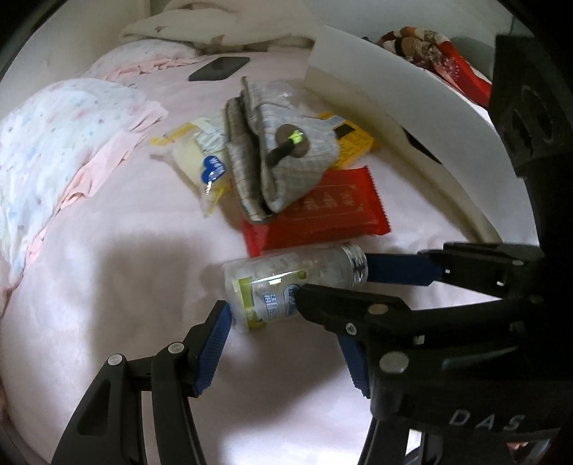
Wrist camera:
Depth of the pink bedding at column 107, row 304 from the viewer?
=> 11.8 cm
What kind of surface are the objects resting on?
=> They are resting on a pale pinkish-white cloth surface.
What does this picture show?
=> A black robotic gripper is closing around a clear plastic bottle, with a red packet, a crumpled silver-grey item and other small packages lying behind it.
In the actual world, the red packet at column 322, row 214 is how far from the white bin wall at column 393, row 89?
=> 15.1 cm
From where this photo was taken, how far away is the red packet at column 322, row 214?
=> 15.5 cm
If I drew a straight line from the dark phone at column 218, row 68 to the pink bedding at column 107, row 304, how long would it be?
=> 46.9 cm
